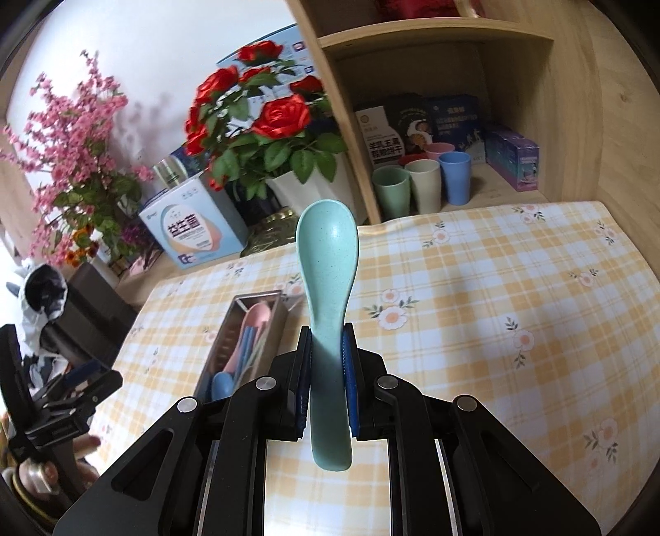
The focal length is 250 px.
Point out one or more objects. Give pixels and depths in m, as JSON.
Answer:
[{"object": "mint green spoon", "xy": [326, 256], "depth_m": 0.141}]

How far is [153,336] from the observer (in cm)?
48.6

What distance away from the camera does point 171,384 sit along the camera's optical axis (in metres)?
0.361

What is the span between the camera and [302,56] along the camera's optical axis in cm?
45.8

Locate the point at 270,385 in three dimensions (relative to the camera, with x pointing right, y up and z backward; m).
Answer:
(-0.018, -0.036, -0.075)

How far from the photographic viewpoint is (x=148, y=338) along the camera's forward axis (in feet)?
1.592

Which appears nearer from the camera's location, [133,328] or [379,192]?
[379,192]

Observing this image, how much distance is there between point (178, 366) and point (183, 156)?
0.550 meters

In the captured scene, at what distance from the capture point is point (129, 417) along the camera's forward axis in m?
0.326

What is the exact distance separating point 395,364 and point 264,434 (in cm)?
24.1

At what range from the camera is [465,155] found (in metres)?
0.430

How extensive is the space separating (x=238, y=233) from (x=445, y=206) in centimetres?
51.2

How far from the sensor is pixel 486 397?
0.204 meters

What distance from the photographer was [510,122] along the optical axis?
0.435 m

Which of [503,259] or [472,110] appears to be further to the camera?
[472,110]

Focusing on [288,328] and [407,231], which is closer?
[288,328]

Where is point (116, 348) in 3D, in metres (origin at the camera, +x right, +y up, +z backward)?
(-0.739, -0.265, -0.649)
